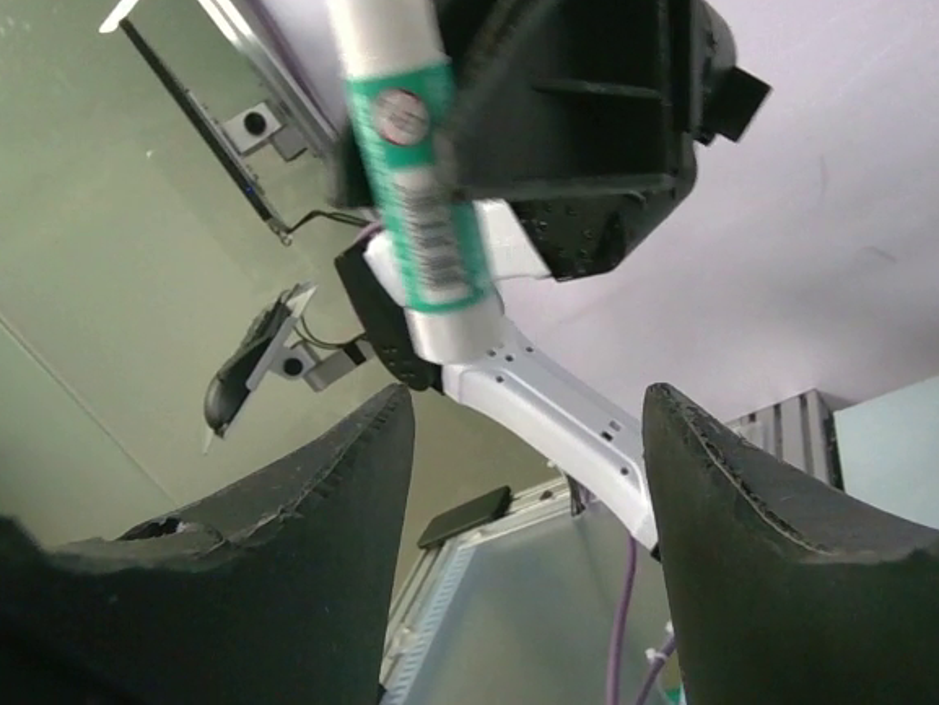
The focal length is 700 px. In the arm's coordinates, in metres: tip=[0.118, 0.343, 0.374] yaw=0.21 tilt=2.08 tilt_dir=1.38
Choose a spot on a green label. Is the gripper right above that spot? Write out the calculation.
Green label: pixel (415, 168)
Where the gripper would land: (525, 397)
Gap right in the image: about 0.012 m, ignoring height (the point only appears left of the landing spot because of the viewpoint)
Gap up in the image: about -0.011 m, ignoring height (the point only appears above the landing spot because of the viewpoint)
Image right, in the arm's axes = (cos(yaw), sin(yaw)) = (cos(0.21), sin(0.21)) = (0.978, 0.208)
Image up, in the arm's axes = (-sin(yaw), cos(yaw)) = (-0.208, 0.978)
Move = gap right * image right + gap up * image up = 0.012 * (0.978, 0.208) + (-0.011) * (-0.208, 0.978) = (0.014, -0.008) m
Goal = tip + move = (0.118, 0.343) + (0.014, -0.008) = (0.132, 0.335) m
Distance to move = sqrt(0.014^2 + (-0.008)^2) = 0.016 m
Lined up (within 0.02 m)? 0.016 < 0.02, so yes
